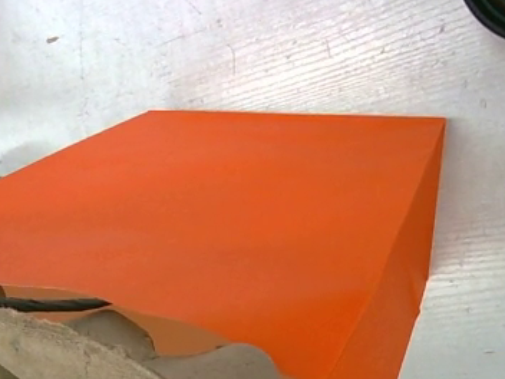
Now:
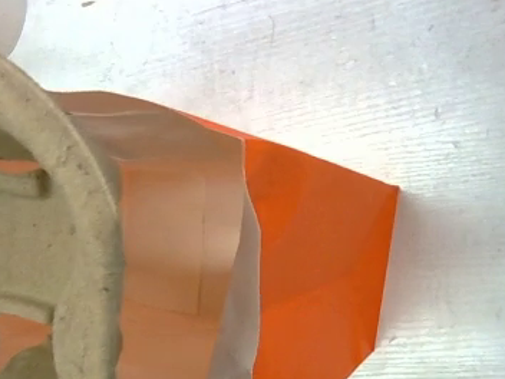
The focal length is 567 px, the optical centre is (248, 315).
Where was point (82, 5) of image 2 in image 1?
[47, 41]
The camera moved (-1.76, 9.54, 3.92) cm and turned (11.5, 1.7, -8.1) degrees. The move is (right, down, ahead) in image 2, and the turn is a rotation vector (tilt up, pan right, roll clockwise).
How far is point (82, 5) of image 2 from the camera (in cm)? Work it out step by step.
Same point in image 1: (47, 41)
Lens distortion: small
Corrected for the turn = (47, 41) rotated by (-11.5, -1.7, 8.1) degrees = (74, 144)
Parallax in y = 144 - 5 = 139 px
Pixels from centre = 144 - 315 = -171 px
Depth = (focal length · move down - pixels from centre · move ahead) / parallax = (567 · 9.54 - (-171) · 3.92) / 139 = (5409.18 - (-670.32)) / 139 = 6079.5 / 139 = 43.7 cm
